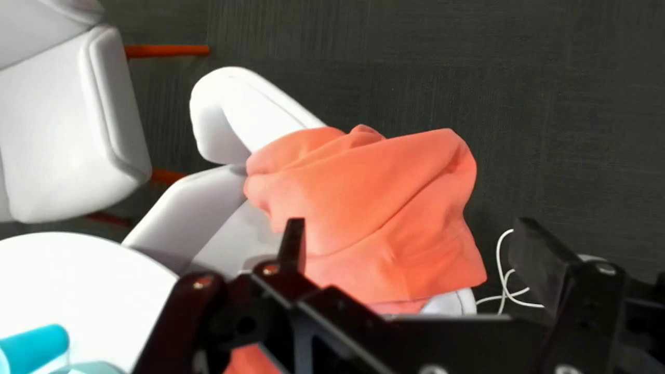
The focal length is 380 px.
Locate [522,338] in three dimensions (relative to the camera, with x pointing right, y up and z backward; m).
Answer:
(0.044, -0.035, -0.089)

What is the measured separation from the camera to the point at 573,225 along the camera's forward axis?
4.120 feet

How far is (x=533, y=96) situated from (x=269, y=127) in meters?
1.097

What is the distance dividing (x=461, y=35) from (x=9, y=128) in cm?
146.1

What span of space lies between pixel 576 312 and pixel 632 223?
1448 mm

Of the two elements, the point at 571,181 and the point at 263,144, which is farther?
the point at 571,181

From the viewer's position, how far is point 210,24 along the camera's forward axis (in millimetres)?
1519

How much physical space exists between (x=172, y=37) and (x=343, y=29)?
2.326ft

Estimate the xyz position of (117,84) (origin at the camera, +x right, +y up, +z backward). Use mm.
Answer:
(-542, 260, -949)

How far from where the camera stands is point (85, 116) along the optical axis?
1.018 meters

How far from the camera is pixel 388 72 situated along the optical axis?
137.4cm

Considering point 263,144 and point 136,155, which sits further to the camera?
point 136,155

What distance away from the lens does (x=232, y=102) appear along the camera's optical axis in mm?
535

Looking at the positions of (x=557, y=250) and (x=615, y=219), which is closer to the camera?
(x=557, y=250)

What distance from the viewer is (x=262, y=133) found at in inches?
20.55

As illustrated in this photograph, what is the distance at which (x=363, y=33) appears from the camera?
1392 mm

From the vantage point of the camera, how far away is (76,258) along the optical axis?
2.219 feet

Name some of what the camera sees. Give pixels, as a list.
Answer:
- bunched shirt (374,192)
